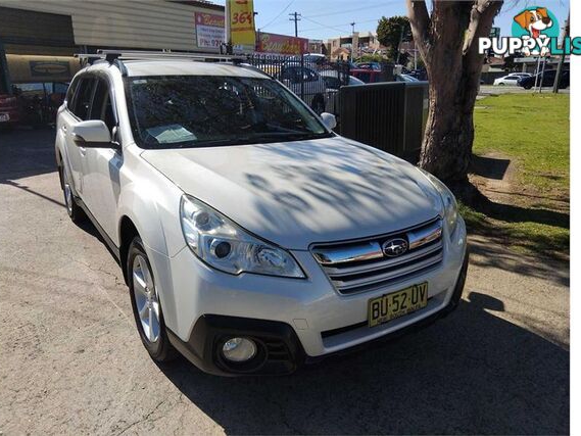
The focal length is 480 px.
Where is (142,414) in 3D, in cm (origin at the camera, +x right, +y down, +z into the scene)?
(-79, 104, 254)

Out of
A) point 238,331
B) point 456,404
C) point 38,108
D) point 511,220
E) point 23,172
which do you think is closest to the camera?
point 238,331

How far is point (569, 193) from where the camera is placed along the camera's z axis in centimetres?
684

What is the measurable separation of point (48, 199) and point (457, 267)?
232 inches

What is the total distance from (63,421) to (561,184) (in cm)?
739

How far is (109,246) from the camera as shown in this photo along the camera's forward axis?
12.4 ft

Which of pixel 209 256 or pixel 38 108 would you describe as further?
pixel 38 108

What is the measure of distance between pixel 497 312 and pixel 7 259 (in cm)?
434

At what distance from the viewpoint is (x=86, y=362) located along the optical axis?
9.74 feet

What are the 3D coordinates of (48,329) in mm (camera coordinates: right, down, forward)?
(-1703, 783, 3347)

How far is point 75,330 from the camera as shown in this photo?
3.33 m

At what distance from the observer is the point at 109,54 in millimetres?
4130

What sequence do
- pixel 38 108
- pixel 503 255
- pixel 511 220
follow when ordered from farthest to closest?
pixel 38 108
pixel 511 220
pixel 503 255

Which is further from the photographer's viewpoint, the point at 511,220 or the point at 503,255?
the point at 511,220

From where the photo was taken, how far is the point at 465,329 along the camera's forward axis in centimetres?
333

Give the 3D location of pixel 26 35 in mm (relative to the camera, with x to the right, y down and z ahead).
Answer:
(-9457, -6536, 16995)

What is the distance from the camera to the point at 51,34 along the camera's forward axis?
17649mm

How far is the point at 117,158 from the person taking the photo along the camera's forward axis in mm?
3279

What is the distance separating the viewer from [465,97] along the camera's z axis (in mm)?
5889

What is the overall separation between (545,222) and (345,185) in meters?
3.80

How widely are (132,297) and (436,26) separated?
4533 millimetres

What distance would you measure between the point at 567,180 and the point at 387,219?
6417 millimetres

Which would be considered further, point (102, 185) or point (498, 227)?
point (498, 227)
